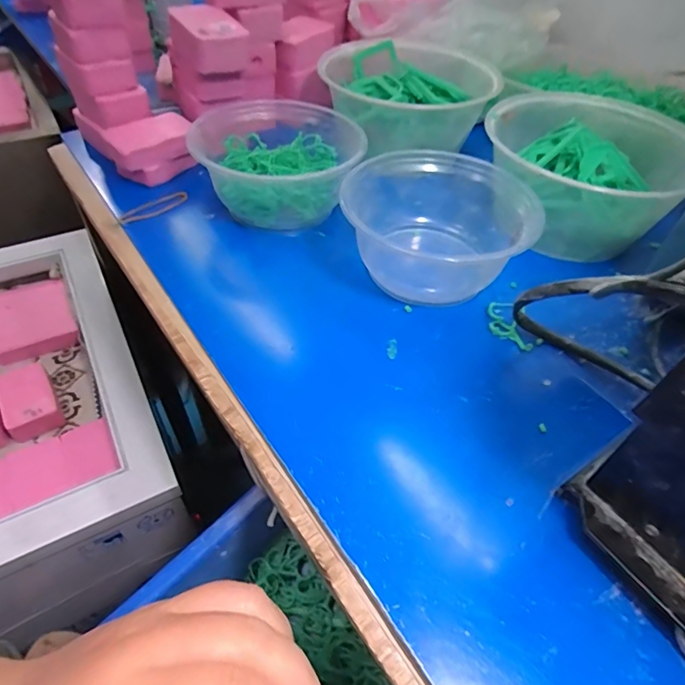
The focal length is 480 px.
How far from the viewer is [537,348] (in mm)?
315

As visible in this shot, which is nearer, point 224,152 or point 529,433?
point 529,433

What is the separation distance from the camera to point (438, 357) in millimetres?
306

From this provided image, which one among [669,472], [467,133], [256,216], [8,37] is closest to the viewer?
[669,472]

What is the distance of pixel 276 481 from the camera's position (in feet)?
0.810

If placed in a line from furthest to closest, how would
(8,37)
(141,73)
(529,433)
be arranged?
(8,37) → (141,73) → (529,433)

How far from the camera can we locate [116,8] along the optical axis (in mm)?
381

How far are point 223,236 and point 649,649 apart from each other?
0.397 meters

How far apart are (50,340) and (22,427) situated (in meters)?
0.115

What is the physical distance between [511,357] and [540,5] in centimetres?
54.2

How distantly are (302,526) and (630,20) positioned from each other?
2.781 ft

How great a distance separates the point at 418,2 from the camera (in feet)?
1.655

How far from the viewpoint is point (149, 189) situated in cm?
41.8

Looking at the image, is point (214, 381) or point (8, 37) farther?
point (8, 37)

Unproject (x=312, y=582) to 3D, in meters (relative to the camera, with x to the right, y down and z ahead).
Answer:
(-0.021, 0.167, 0.331)

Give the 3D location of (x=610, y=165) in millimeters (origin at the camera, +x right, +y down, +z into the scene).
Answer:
(211, -139, 375)

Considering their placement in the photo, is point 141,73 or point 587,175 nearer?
point 587,175

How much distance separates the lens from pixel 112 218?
0.390 meters

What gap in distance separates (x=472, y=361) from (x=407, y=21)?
0.410 metres

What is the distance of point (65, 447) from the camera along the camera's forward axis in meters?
0.452

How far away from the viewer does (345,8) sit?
51.8cm

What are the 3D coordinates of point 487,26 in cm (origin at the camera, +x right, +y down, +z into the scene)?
(15.3, -33.4, 50.4)

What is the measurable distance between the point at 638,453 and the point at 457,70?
17.60 inches
